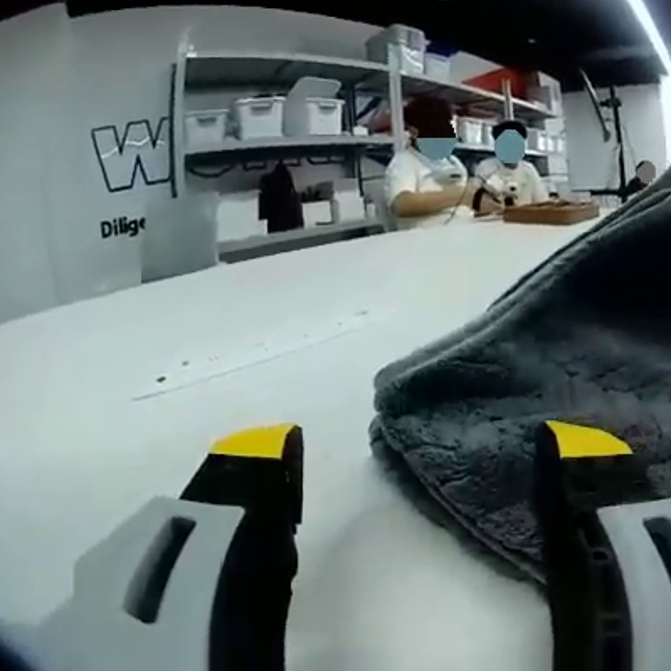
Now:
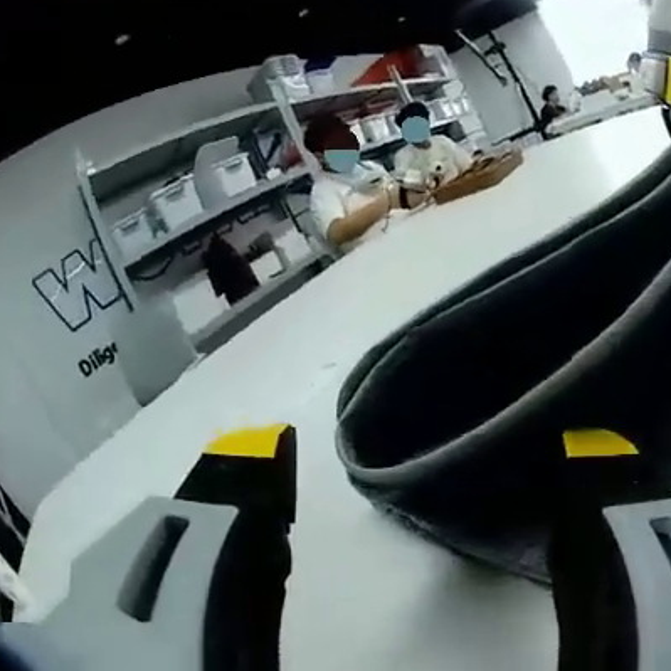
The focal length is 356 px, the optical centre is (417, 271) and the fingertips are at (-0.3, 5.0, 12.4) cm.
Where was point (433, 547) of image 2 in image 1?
[439, 522]
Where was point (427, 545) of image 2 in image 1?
[430, 520]
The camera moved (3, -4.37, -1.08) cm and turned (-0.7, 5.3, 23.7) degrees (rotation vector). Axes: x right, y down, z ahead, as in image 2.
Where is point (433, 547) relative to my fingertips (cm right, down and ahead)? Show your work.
Match in image 1: (439, 522)
Lens distortion: too large to triangulate
Estimated depth ≈ 13.9 cm
Right of the camera ≈ 0.8 cm
Down from the camera ≈ 13.9 cm
Offset = (right, down, depth) - fingertips = (0.8, 13.9, 13.9) - (-0.3, 5.0, 12.4) = (1.1, 8.9, 1.5) cm
Would the fingertips close on that exact spot? no
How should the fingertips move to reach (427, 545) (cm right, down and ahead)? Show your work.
Match in image 1: (430, 520)
Lens distortion: too large to triangulate
Estimated depth ≈ 14.1 cm
Right of the camera ≈ 0.6 cm
Down from the camera ≈ 14.0 cm
Offset = (right, down, depth) - fingertips = (0.6, 14.0, 14.1) - (-0.3, 5.0, 12.4) = (0.9, 9.0, 1.7) cm
Would the fingertips close on that exact spot? no
